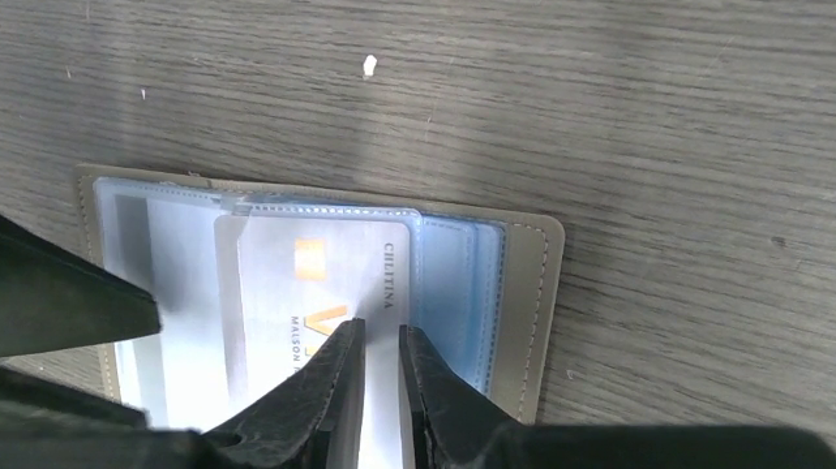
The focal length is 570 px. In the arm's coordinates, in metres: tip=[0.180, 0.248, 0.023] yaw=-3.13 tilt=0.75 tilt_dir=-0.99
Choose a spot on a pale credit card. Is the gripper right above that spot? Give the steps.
Pale credit card: pixel (325, 267)
Where the gripper would land: (382, 334)
Gap right in the picture ≈ -0.016 m
Gap up in the picture ≈ 0.017 m
Picture right, in the arm's axes = (cos(yaw), sin(yaw)) = (cos(-3.13), sin(-3.13)) = (-1.000, -0.012)
Picture up, in the arm's axes = (-sin(yaw), cos(yaw)) = (0.012, -1.000)
Move = gap right · picture right + gap up · picture up = -0.016 · (-1.000, -0.012) + 0.017 · (0.012, -1.000) = (0.016, -0.017) m
Goal = tip + move = (0.180, 0.248) + (0.016, -0.017) = (0.196, 0.231) m
Distance to move = √(0.016² + (-0.017)²) = 0.023 m
Lined up (within 0.02 m)? 0.023 ≥ 0.02, so no
